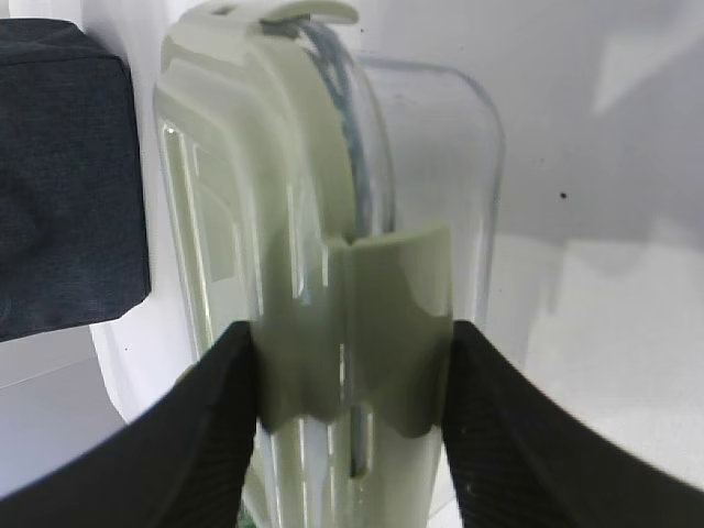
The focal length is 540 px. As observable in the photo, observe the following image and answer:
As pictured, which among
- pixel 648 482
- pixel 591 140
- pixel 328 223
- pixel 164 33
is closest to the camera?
pixel 648 482

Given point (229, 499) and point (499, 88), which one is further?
point (499, 88)

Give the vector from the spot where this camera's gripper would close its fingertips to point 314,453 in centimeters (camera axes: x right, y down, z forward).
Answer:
(-0.7, 1.6, -1.5)

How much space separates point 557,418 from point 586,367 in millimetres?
65

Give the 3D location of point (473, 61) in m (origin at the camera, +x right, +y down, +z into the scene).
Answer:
(0.032, -0.049, 0.144)

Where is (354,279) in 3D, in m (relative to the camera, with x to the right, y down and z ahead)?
(0.000, 0.006, 0.087)

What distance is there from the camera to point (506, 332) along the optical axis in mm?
158

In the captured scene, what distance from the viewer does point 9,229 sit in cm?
37.6

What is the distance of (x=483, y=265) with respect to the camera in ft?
0.525

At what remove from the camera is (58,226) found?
1.315ft

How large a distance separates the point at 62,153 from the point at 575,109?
36.4 cm

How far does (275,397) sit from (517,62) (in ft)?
0.317

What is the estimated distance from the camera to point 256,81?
0.098m

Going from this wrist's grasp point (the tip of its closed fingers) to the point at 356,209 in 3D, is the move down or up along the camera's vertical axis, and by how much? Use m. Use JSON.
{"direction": "up", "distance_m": 0.031}

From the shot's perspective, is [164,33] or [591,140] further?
[164,33]

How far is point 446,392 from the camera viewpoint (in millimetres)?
109

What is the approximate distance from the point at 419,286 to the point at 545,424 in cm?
2.8

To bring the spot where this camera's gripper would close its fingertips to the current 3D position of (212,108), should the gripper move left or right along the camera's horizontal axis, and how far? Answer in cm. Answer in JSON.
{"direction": "left", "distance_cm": 2.7}

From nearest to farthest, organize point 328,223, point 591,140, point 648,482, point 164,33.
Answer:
point 648,482 < point 328,223 < point 591,140 < point 164,33

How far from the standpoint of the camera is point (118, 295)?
1.547ft

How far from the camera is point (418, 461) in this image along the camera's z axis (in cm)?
10.6

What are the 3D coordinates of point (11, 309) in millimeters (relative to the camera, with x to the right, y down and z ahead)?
(-257, 49, 407)

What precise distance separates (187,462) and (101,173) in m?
0.386

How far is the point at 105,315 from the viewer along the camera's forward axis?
0.475 m

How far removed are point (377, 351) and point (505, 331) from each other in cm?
7.8

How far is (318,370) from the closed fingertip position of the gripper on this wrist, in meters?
0.026

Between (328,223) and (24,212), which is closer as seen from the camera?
(328,223)
